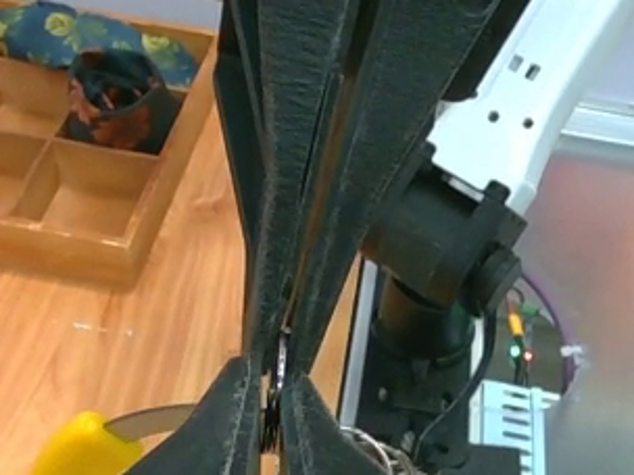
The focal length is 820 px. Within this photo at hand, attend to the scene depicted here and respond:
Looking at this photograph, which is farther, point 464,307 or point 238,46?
point 464,307

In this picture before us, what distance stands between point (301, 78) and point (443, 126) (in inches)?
13.10

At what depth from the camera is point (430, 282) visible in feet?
1.481

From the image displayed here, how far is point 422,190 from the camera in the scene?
0.455 m

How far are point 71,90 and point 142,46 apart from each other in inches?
4.76

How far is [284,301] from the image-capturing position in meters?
0.147

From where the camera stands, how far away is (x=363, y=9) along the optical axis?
13.7 cm

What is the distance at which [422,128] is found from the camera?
14.1cm

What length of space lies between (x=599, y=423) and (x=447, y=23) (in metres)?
0.461

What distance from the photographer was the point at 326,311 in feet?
0.488

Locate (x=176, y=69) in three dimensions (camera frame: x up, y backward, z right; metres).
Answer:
(0.146, -0.715, -0.123)

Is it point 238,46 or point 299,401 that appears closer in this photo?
point 299,401

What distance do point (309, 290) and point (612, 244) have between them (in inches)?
22.06

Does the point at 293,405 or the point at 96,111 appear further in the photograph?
the point at 96,111

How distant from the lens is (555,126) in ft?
1.483

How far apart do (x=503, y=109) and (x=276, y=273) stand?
32.9 centimetres

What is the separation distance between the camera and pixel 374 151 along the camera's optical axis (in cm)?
14.0

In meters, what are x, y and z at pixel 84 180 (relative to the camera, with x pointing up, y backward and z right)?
(0.044, -0.616, -0.178)

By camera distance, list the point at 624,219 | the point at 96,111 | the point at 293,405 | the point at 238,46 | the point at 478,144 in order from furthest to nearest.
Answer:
the point at 624,219 → the point at 96,111 → the point at 478,144 → the point at 238,46 → the point at 293,405

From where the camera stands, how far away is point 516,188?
1.453 feet

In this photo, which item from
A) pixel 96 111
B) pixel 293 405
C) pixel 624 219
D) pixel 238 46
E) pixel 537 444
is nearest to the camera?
pixel 293 405

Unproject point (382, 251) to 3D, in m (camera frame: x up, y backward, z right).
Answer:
(-0.008, -0.464, 0.037)

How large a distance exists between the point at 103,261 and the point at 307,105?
439 millimetres
